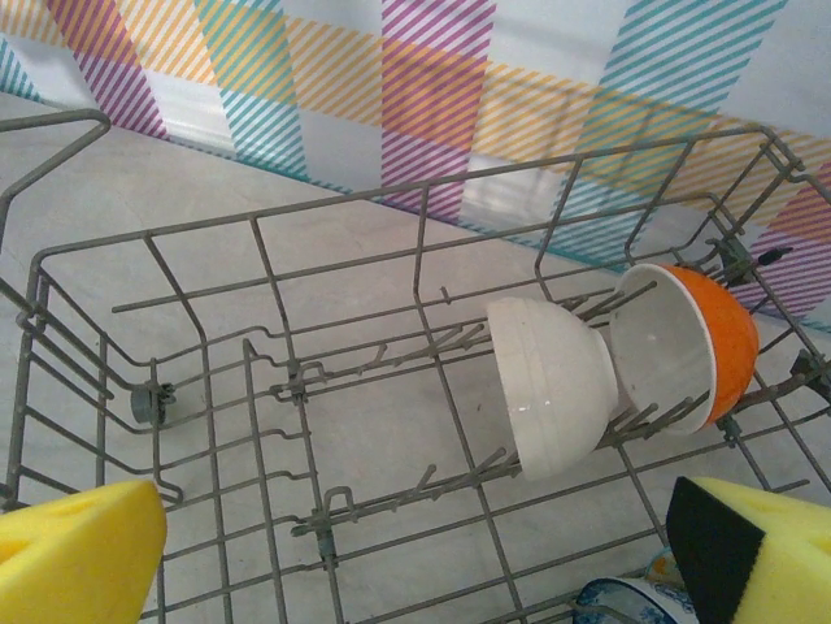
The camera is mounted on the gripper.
If the robot turned its wrist camera as little as possible so that the blue-and-white bowl at <636, 605> ended up dead centre, would it turn left or right?
=> right
Which way, right or left, is the correct direction to pan the camera to centre the blue-and-white bowl at <636, 605>?
=> right
